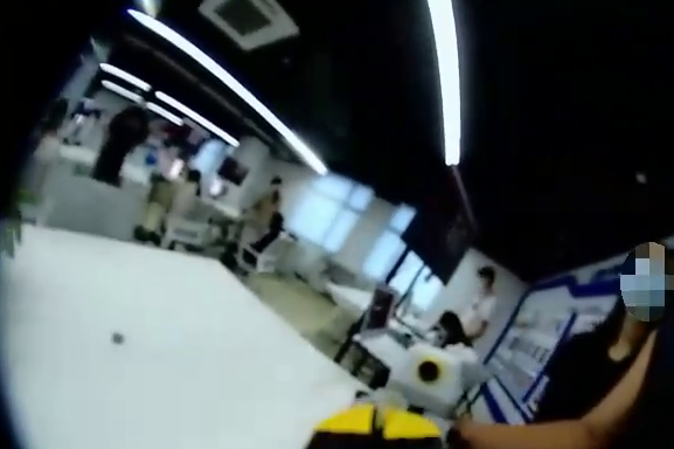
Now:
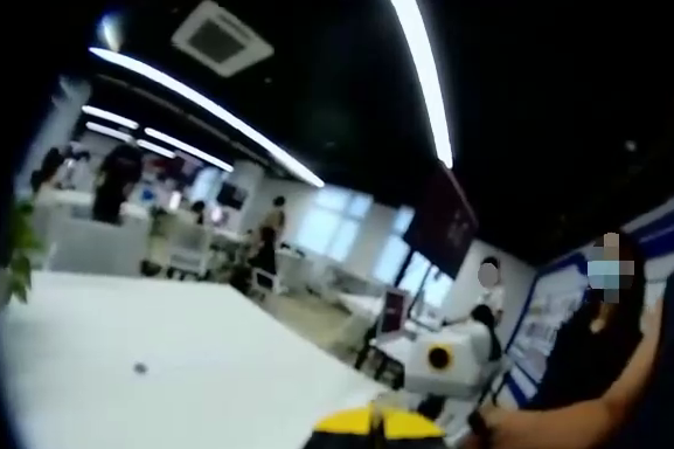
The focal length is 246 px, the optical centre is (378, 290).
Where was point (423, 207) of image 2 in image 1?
[424, 208]
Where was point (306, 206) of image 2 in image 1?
[305, 190]
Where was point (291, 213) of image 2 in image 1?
[288, 195]
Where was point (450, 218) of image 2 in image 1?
[450, 222]
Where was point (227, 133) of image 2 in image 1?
[238, 108]
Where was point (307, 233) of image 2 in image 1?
[303, 218]
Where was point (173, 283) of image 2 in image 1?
[162, 252]
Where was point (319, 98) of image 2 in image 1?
[336, 85]
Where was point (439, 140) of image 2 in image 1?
[449, 141]
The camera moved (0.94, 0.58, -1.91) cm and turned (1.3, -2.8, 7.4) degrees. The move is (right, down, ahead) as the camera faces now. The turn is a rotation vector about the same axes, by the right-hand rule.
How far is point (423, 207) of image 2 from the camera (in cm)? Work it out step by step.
Same point in image 1: (424, 208)
Lens distortion: small
Corrected for the turn = (424, 208) rotated by (-1.3, 2.8, -7.4) degrees = (425, 207)
Disparity in x = 425 - 423 = 2 px, too small to triangulate
Depth ≈ 81.8 cm
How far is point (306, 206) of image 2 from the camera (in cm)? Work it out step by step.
Same point in image 1: (305, 190)
Lens distortion: too large to triangulate
Depth ≈ 495.0 cm
